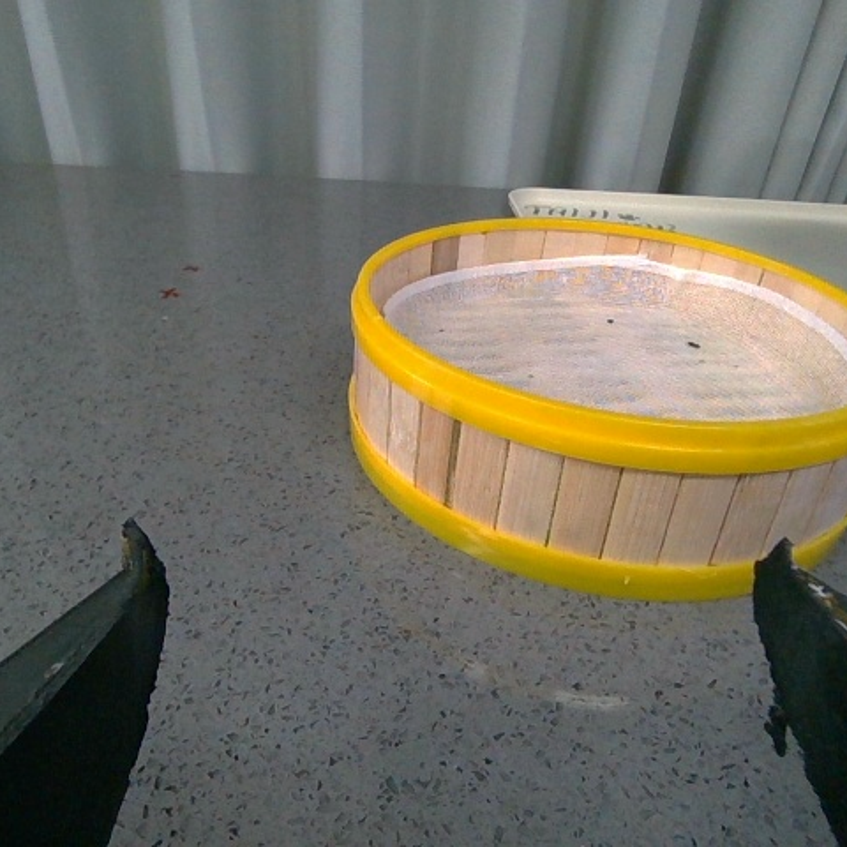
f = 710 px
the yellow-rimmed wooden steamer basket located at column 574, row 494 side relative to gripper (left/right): right
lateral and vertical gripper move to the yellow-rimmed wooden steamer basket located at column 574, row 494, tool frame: right by 48 mm / down by 55 mm
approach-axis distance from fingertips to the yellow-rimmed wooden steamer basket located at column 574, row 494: 101 mm
